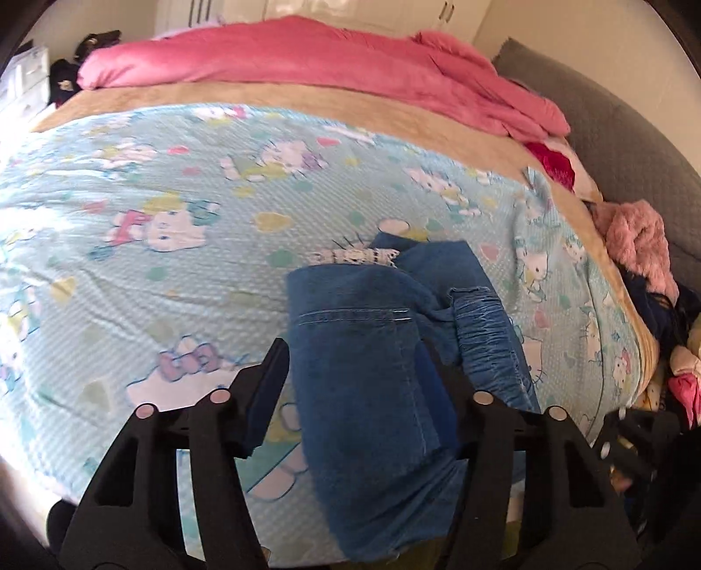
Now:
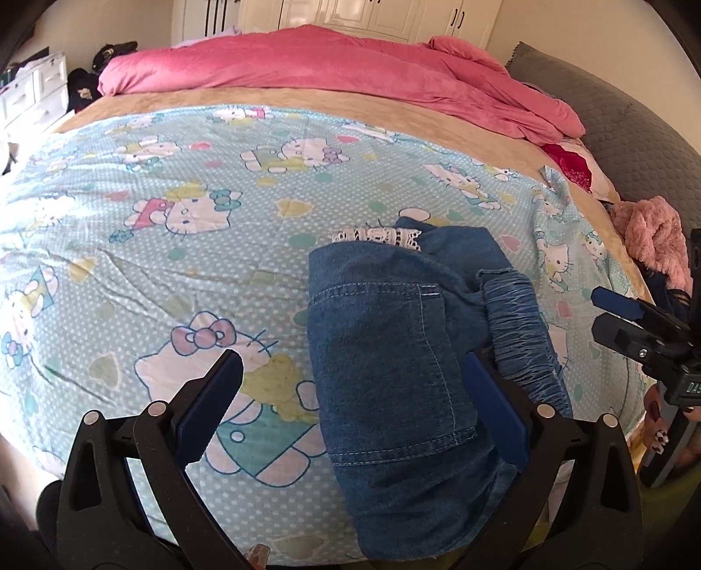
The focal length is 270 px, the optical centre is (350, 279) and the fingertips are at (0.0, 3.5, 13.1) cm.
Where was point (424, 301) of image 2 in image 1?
[397, 325]
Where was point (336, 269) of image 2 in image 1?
[313, 293]
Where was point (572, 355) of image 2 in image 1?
[546, 367]
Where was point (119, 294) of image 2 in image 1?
[103, 318]
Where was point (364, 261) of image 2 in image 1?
[341, 286]
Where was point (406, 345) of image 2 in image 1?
[381, 371]
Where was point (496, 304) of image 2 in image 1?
[465, 319]
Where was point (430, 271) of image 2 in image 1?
[405, 289]
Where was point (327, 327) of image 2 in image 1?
[306, 353]
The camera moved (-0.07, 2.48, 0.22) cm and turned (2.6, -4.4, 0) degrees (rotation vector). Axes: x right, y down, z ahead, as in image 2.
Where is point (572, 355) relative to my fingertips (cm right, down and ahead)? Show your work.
Match in image 1: (546, 367)
Lens distortion: noticeable, but triangulation still works here
With the camera's turn undone = (546, 367) rotated by (-2.6, 4.4, 0) degrees = (583, 387)
Shift in y = 387 - 355 = 32 px
Pixels from centre = 387 - 279 = 108 px
Depth = (focal length * move down - pixels from centre * move ahead) / shift = (270 * 2.48 - 108 * 0.22) / 32 = (669.6 - 23.76) / 32 = 645.84 / 32 = 20.2 cm
Right of the camera ~ 23.3 cm
Down from the camera ~ 7.9 cm
Offset = (right, down, depth) - fingertips = (23.3, 7.9, 20.2) - (0.0, 3.5, 13.1) = (23.3, 4.4, 7.1) cm
Would the fingertips close on that exact spot? no
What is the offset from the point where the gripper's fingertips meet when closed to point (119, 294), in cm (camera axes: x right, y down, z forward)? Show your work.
Match in image 1: (103, 318)
Lens distortion: too large to triangulate
Depth by eye ~ 15.3 cm
Right of the camera ~ -18.0 cm
Down from the camera ~ 1.2 cm
Offset = (right, down, depth) - fingertips = (-18.0, 1.2, 15.3) - (0.0, 3.5, 13.1) = (-18.0, -2.3, 2.2) cm
Would the fingertips close on that exact spot? no
